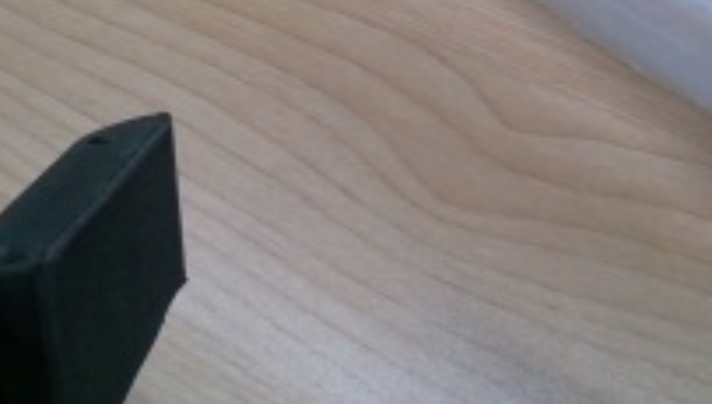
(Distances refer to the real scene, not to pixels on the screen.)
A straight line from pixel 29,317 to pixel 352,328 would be 80 mm long.
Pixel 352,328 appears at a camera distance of 143 mm.
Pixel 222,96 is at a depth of 177 mm.
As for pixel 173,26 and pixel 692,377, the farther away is pixel 173,26.
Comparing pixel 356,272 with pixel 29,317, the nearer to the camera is pixel 29,317.
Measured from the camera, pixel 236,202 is 160 mm away.
